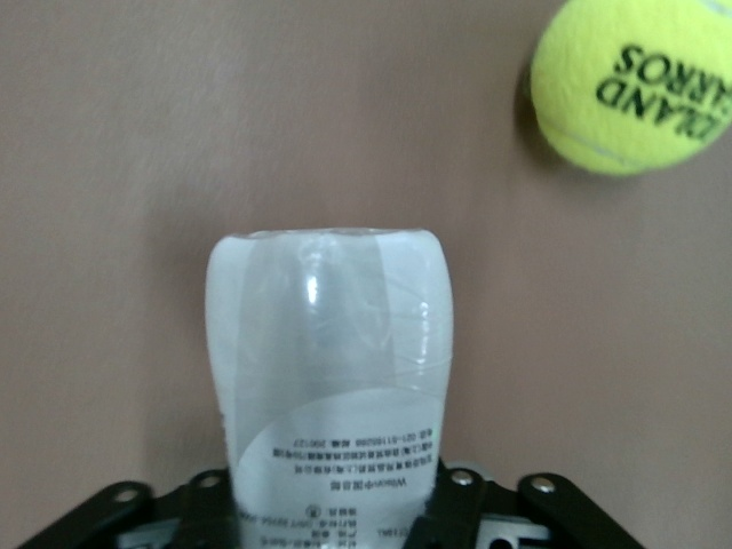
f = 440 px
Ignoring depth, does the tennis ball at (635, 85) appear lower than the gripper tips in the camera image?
No

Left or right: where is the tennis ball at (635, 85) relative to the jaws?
Right

